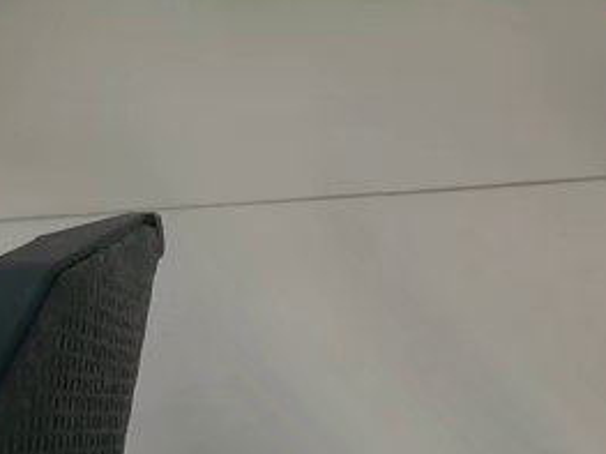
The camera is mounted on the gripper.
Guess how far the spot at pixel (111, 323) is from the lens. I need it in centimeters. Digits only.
9
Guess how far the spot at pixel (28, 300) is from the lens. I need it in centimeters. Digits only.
7
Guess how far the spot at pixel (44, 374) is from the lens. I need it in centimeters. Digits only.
7
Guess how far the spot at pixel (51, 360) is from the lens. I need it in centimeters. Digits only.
7
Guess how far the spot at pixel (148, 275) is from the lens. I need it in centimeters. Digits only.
10
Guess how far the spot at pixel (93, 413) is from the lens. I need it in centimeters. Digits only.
8
